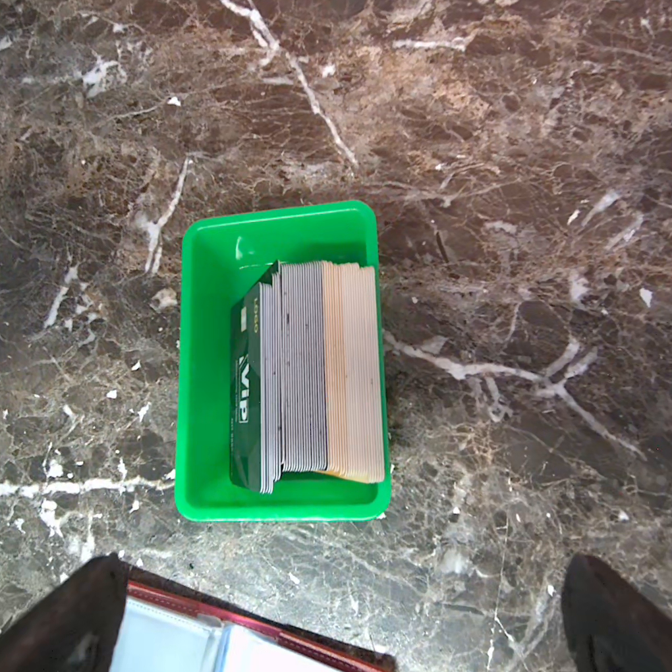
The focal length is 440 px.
(1) Which way does the red card holder at (x=140, y=591) travel if it's shoved inward, toward the photo's middle, right or left?
1) left 2) right
Solution: 2)
(2) Which way, left or right, should the green tray at (x=232, y=248) be pushed, as seen from the camera, to bring it to the middle of the picture?
1) right 2) left
Solution: 1)
